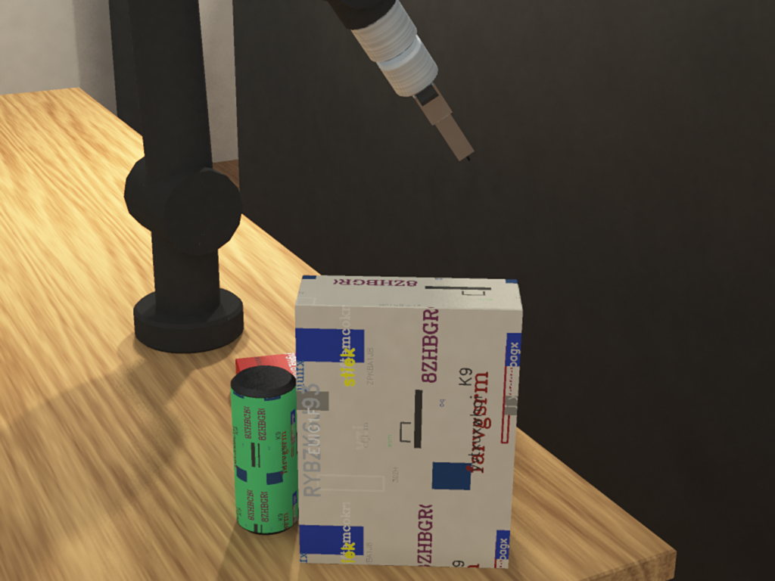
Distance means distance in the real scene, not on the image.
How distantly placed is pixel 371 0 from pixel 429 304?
21.95 inches

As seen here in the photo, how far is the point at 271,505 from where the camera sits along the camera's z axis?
99.2 cm

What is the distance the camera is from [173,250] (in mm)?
1307

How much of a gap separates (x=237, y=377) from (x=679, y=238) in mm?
681

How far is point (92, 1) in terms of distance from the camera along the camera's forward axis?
4014 mm

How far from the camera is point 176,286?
4.341 ft

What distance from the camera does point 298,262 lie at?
5.213 ft

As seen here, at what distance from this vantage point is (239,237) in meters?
1.678

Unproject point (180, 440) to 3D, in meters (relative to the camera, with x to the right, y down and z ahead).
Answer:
(-0.196, 0.142, 1.152)

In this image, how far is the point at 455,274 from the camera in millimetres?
1951

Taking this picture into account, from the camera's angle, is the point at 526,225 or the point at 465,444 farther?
the point at 526,225

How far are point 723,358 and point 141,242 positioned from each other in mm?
776

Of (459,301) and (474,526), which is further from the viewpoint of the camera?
(474,526)

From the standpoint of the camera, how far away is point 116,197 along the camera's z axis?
72.19 inches

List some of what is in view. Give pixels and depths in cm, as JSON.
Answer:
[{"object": "box", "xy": [406, 419], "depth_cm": 91.8}]

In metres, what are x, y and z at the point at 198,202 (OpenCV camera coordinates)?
(-0.198, -0.092, 1.277)

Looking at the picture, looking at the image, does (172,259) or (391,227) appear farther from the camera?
(391,227)

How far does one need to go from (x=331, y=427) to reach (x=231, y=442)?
252mm
